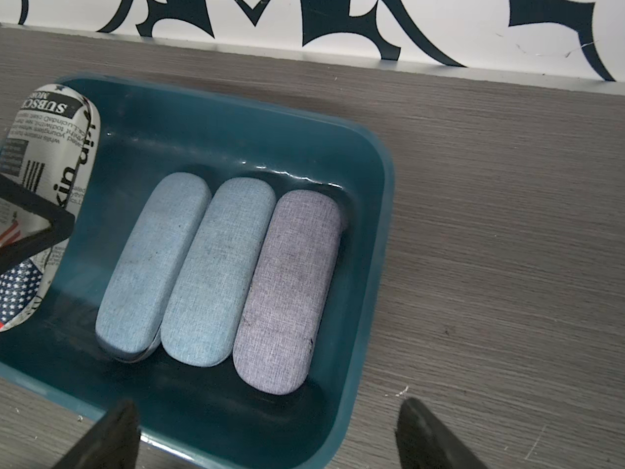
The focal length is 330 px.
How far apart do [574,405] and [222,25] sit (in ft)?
1.627

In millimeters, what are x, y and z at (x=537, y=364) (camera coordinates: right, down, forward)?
(172, 94, 282)

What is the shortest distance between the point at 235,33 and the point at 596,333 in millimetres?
466

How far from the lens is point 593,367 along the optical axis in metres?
0.282

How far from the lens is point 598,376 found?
0.917 feet

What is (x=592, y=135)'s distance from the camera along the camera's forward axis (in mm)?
356

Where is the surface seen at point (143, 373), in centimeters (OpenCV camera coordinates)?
(-14.2, 10.8, 26.5)

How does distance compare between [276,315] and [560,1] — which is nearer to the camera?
[276,315]

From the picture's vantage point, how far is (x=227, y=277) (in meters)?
0.255

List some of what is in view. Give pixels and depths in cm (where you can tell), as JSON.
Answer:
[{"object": "heathered light-blue oblong fabric case", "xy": [149, 264], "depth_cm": 26.7}, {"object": "rounded glossy plastic tray", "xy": [371, 212]}, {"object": "oblong newspaper-print case", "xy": [53, 141], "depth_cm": 21.4}, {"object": "oblong woven lavender case", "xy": [286, 289], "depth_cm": 25.3}, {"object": "wood-grain tabletop", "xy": [534, 234], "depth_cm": 32.1}]

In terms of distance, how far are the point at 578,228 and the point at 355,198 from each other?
7.69 inches

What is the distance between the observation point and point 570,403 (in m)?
0.273

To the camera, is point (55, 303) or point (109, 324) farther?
point (55, 303)

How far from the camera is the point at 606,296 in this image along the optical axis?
0.301 m

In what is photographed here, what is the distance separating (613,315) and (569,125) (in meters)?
0.175

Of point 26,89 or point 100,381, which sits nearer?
point 100,381

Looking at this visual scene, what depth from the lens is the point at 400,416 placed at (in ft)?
0.324

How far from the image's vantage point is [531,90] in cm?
37.8
